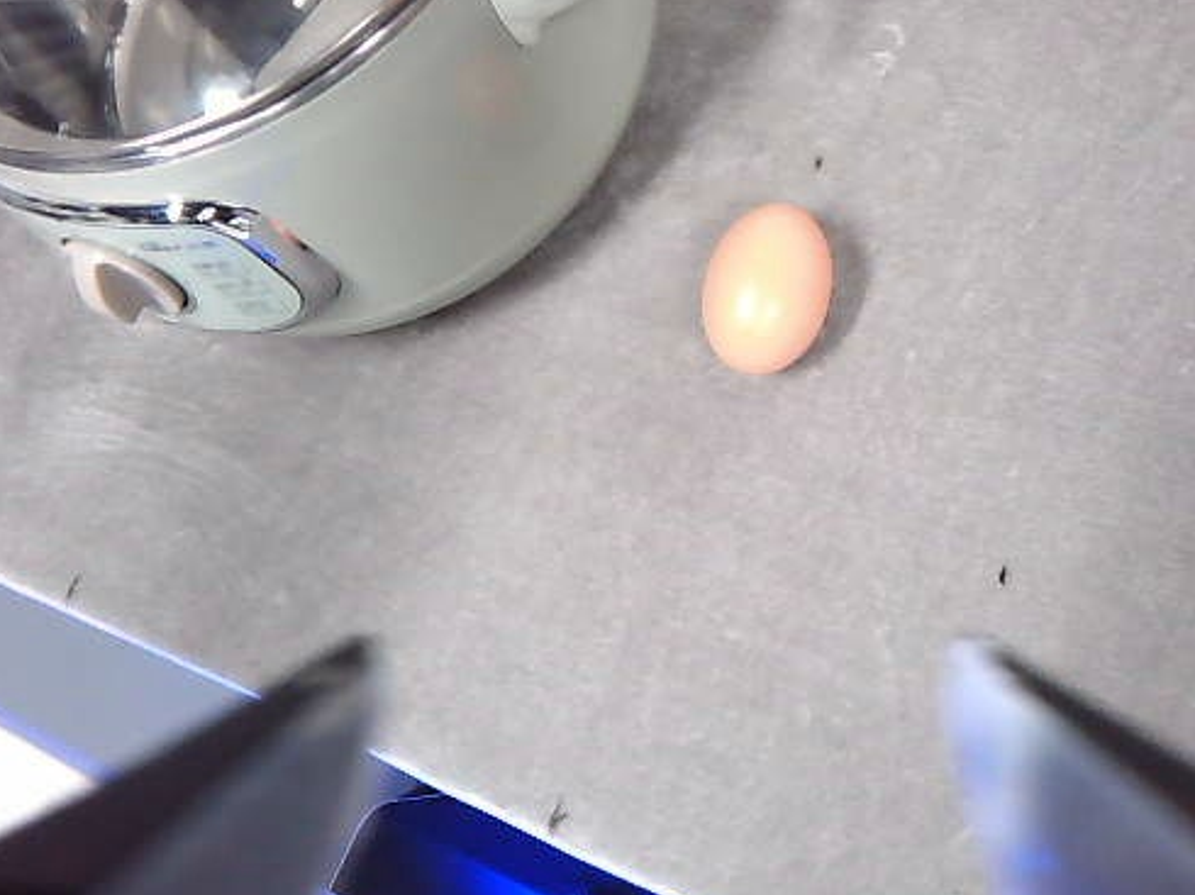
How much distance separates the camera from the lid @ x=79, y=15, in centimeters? 43
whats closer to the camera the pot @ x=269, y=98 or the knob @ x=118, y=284 pot
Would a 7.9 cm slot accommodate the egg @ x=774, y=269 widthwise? yes
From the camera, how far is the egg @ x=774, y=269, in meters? 0.36
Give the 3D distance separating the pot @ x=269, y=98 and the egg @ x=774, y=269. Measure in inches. 6
